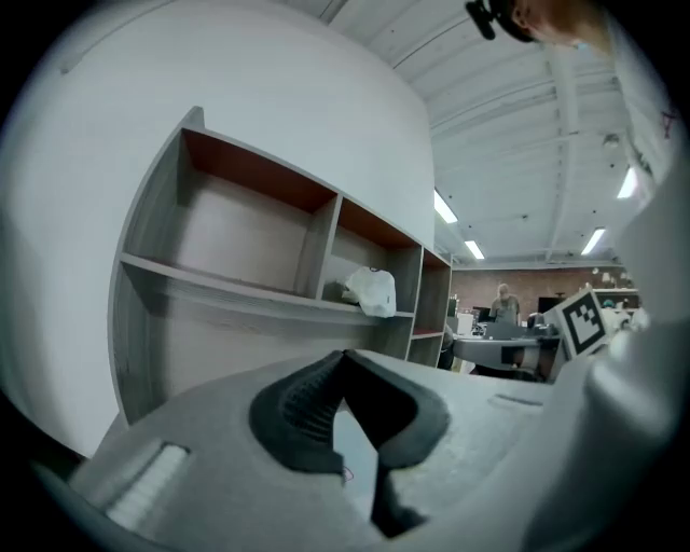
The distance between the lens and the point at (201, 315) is 263 mm.
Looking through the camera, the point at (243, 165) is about 233 mm away.
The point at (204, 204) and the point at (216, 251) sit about 108 mm from each other.
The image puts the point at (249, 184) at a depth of 297 mm.
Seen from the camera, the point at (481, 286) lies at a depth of 4177 mm.
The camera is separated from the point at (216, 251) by 285 mm.
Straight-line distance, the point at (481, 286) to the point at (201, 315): 5951 mm.
